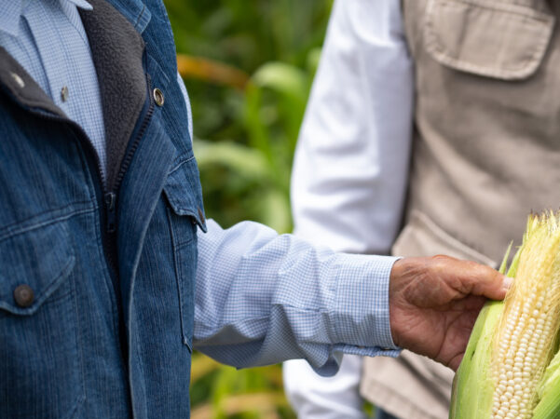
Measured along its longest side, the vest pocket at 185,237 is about 15.4cm.
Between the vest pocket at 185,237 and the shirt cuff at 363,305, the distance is 17.6cm.
